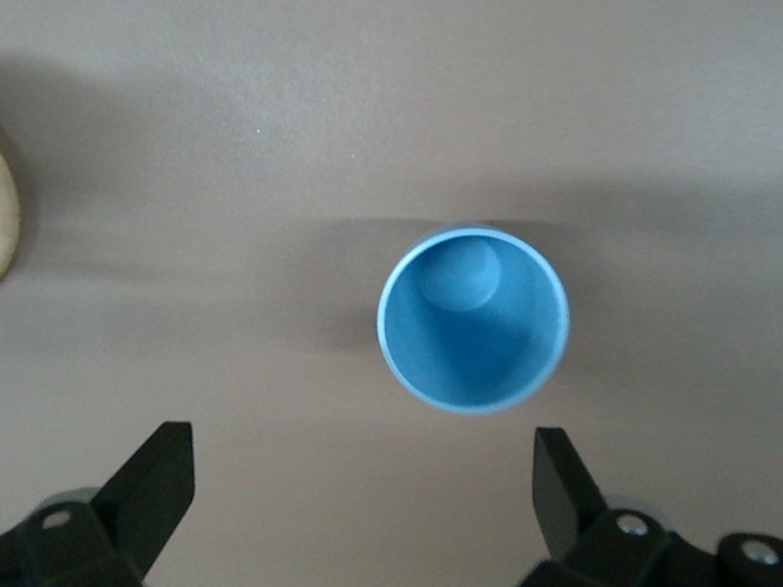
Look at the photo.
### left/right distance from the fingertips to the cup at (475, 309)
right: 5.3 cm

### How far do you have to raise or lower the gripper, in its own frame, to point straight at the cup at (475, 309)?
up: 0.7 cm

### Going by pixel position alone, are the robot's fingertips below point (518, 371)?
yes

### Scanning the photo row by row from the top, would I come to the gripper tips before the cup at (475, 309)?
no

